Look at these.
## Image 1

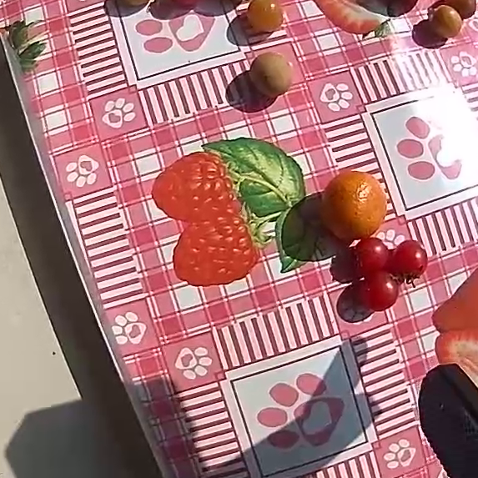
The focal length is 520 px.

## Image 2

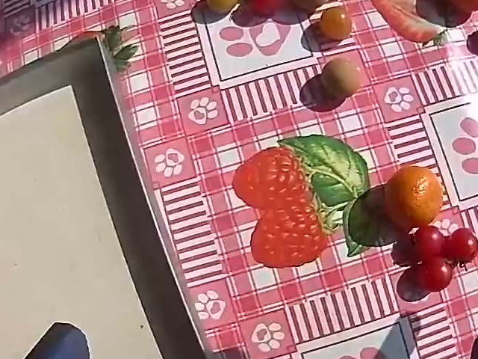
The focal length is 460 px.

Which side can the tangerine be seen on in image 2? right
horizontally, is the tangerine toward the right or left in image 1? right
